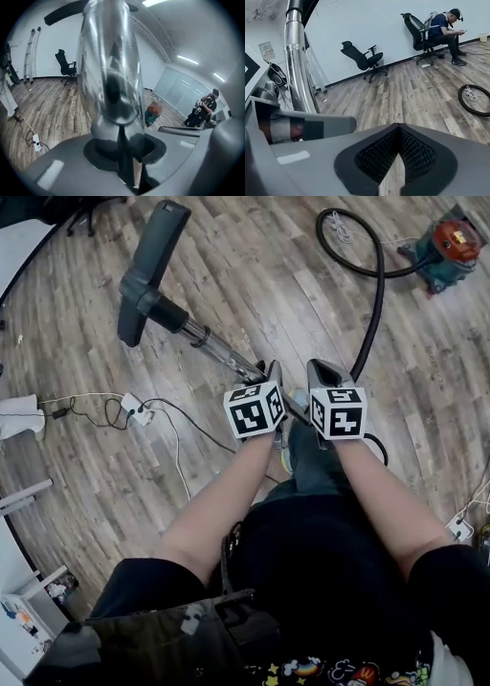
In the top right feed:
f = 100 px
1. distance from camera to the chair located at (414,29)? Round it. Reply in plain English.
In this image, the depth of the chair located at (414,29) is roughly 153 cm.
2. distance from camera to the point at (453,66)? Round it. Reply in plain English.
In this image, the depth of the point at (453,66) is roughly 126 cm.
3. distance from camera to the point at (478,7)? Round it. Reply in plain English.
In this image, the depth of the point at (478,7) is roughly 87 cm.
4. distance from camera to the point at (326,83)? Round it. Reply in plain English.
In this image, the depth of the point at (326,83) is roughly 343 cm.
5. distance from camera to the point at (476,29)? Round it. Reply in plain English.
In this image, the depth of the point at (476,29) is roughly 124 cm.
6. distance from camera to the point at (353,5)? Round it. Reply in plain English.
In this image, the depth of the point at (353,5) is roughly 189 cm.
